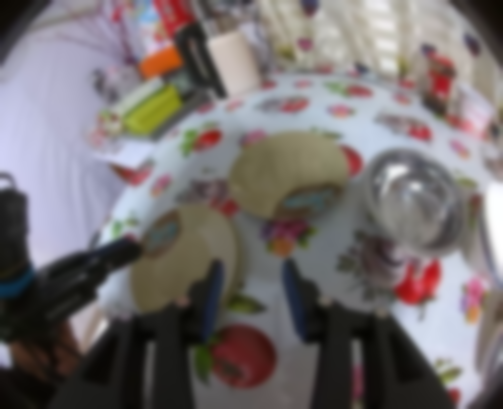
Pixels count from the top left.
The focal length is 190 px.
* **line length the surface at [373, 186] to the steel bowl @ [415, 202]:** 73 millimetres.
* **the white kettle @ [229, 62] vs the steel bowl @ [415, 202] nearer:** The steel bowl.
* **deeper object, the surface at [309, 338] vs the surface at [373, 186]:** The surface at [373, 186].
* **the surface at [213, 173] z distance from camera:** 290 millimetres.
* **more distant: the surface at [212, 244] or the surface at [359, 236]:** The surface at [212, 244].
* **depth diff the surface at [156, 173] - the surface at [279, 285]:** 181 millimetres.
